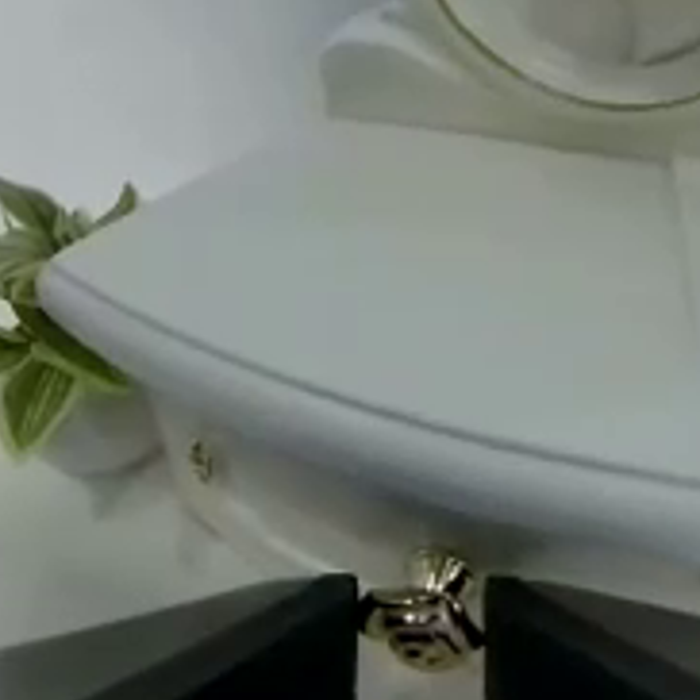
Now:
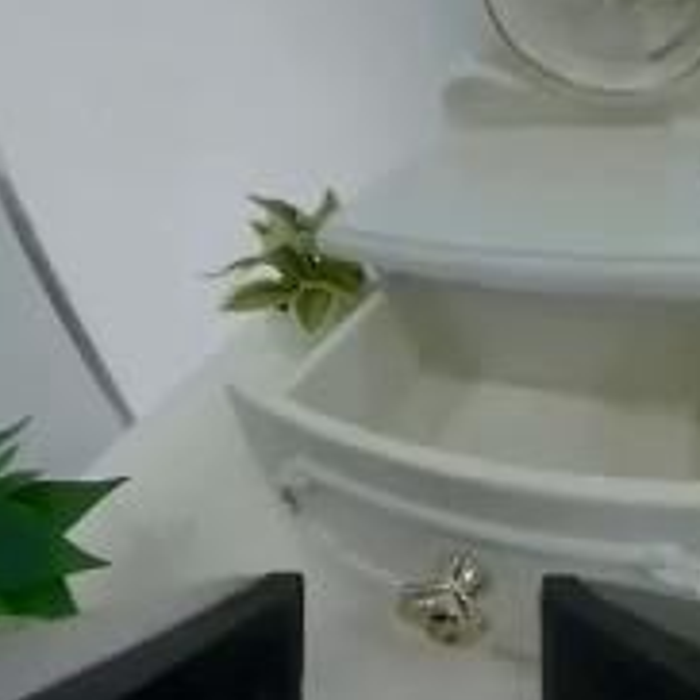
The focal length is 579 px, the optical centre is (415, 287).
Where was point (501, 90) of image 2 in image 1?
[416, 72]
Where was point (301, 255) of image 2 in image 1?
[27, 303]
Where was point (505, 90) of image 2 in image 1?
[422, 72]
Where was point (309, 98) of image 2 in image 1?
[158, 57]
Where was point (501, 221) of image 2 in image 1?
[381, 311]
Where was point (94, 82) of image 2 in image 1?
out of view
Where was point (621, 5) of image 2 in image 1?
out of view
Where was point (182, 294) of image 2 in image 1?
out of view
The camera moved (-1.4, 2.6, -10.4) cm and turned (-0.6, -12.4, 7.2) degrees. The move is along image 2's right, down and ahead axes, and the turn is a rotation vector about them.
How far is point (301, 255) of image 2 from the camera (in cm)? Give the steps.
Match in image 1: (27, 303)
Lens distortion: too large to triangulate
Depth ≈ 26.4 cm
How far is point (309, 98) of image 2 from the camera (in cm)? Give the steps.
Match in image 1: (158, 57)
Lens distortion: too large to triangulate
Depth ≈ 45.2 cm
